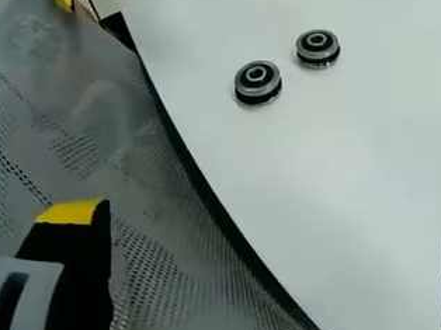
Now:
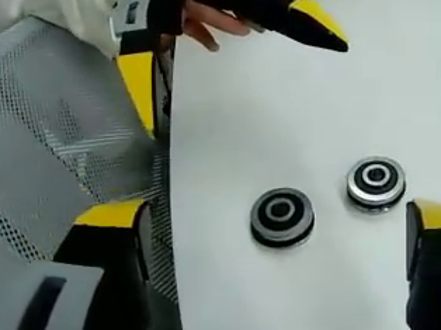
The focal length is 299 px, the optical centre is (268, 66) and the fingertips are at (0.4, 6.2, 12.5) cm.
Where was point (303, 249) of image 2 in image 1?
[278, 102]
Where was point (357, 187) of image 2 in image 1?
[304, 49]
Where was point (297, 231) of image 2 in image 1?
[271, 86]
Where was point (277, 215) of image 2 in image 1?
[254, 77]
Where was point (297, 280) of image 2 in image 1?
[280, 124]
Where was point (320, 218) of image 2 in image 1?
[284, 78]
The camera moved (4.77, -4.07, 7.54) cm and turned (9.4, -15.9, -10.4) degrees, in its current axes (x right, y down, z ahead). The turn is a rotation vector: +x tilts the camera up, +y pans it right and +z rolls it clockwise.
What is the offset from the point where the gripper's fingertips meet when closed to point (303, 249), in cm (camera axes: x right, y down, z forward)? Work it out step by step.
In image 1: (278, 102)
Lens distortion: too large to triangulate
Depth ≈ 17.0 cm
Right of the camera ≈ 2.3 cm
Down from the camera ≈ 12.1 cm
From the fingertips = (right, down, depth) − fingertips = (2.3, 12.1, 17.0) − (0.4, 6.2, 12.5) = (1.9, 5.9, 4.5) cm
Between the fingers? no
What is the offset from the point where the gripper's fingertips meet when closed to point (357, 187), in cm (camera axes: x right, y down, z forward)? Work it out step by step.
In image 1: (304, 49)
Lens distortion: too large to triangulate
Depth ≈ 18.7 cm
Right of the camera ≈ 6.1 cm
Down from the camera ≈ 8.3 cm
From the fingertips = (right, down, depth) − fingertips = (6.1, 8.3, 18.7) − (0.4, 6.2, 12.5) = (5.7, 2.1, 6.2) cm
Between the fingers? no
